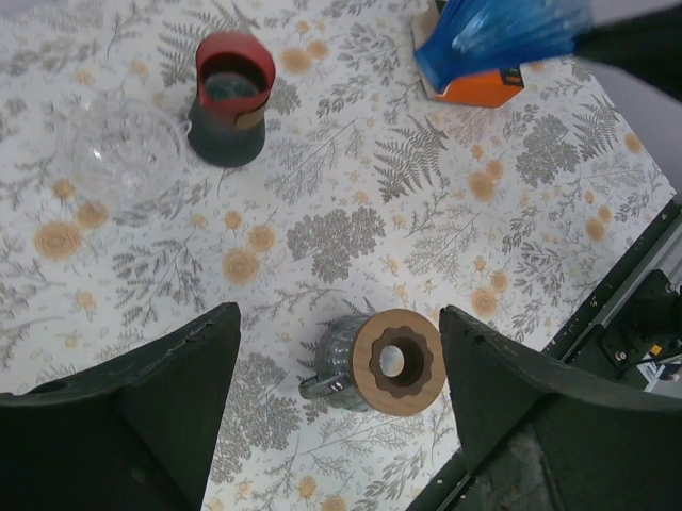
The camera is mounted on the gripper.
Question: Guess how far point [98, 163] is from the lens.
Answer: about 44.2 centimeters

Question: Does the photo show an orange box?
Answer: yes

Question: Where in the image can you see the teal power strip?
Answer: There isn't a teal power strip in this view.

